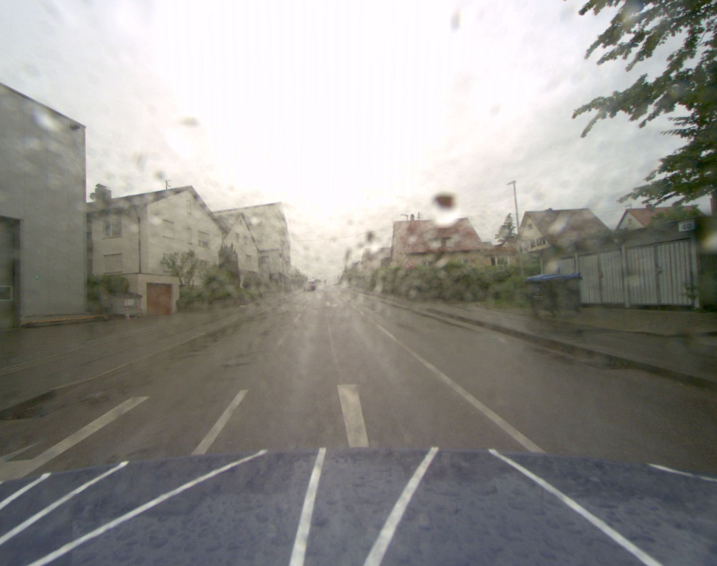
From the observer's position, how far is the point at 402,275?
25.9 meters

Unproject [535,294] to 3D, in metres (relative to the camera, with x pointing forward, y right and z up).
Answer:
(11.16, 5.47, -0.37)

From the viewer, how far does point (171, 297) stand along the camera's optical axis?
21987 mm

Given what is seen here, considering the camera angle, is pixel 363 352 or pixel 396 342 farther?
pixel 396 342

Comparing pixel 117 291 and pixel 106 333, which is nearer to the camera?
pixel 106 333

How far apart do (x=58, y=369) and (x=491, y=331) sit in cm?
1079

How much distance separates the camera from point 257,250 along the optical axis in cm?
5009

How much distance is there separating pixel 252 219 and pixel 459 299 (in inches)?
1927

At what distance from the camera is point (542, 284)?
10572 mm

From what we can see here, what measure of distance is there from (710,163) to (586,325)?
462cm

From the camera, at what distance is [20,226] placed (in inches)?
533

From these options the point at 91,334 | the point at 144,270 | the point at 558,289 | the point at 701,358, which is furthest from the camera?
the point at 144,270

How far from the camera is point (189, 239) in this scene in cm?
2801

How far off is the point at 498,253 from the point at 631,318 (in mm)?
37083

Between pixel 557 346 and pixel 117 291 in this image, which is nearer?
pixel 557 346

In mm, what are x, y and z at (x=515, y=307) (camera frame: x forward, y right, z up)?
(14929, 6495, -1051)

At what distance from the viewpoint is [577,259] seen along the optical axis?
1237cm

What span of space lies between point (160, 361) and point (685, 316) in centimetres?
1330

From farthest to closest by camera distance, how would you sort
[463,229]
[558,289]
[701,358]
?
1. [463,229]
2. [558,289]
3. [701,358]

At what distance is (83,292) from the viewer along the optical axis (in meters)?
16.3

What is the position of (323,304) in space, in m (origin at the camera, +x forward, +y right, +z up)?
(22.65, -2.62, -1.47)

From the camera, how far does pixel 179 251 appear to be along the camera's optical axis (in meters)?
26.3

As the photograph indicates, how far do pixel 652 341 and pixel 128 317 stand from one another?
21.1 meters
